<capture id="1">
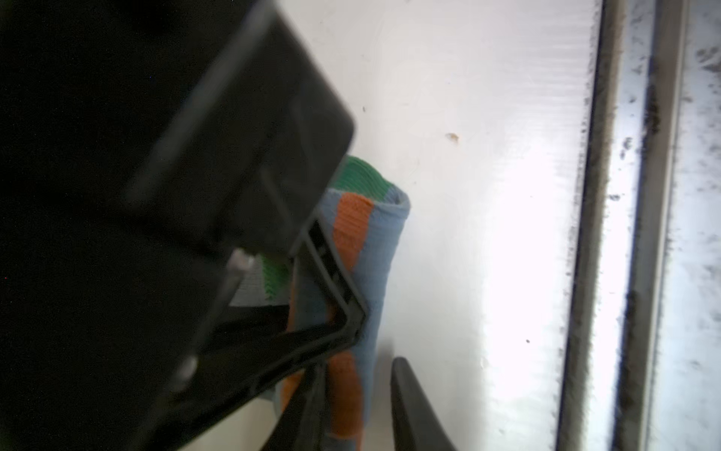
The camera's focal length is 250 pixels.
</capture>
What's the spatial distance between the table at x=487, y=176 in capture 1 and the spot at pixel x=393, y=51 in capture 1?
7.1 cm
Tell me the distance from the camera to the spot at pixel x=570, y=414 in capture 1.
9.5 cm
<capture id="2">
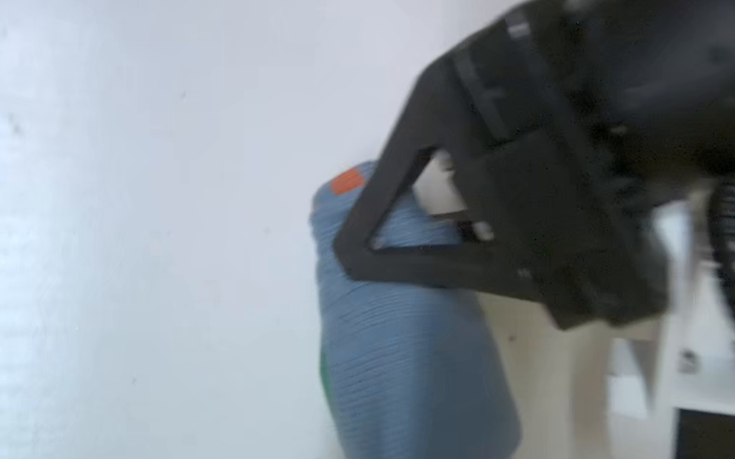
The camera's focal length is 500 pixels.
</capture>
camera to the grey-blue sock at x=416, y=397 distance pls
15.9 cm
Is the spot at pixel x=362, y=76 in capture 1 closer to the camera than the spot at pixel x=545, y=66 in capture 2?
no
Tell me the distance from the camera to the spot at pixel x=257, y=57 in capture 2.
20.3 cm
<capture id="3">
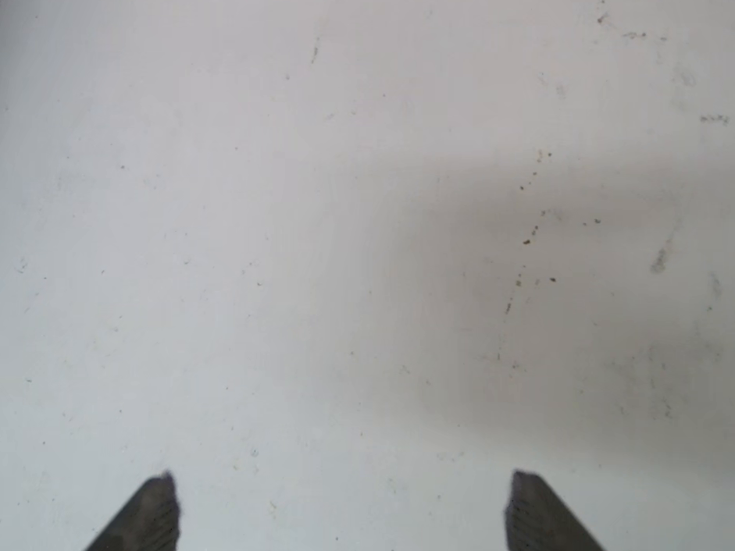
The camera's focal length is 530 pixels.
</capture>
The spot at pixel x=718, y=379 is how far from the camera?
18.8 cm
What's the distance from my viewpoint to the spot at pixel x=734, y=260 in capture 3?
19.4 cm
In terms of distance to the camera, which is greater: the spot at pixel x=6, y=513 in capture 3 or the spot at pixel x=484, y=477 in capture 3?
the spot at pixel x=6, y=513 in capture 3
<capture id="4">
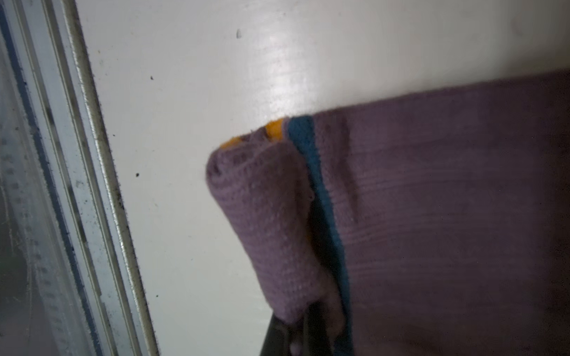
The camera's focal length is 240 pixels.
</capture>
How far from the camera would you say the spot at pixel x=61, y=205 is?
17.3 cm
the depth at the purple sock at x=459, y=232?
7.2 cm
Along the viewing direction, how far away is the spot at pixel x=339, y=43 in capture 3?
24.8 cm
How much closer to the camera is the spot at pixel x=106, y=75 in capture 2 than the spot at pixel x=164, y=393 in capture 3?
4.0 cm
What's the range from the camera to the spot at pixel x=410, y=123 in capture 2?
12.9 cm
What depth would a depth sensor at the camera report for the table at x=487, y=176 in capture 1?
10.6 cm
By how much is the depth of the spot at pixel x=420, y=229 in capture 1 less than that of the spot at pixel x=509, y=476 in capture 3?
8.4 cm
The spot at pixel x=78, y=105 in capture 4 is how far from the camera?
14.8 cm
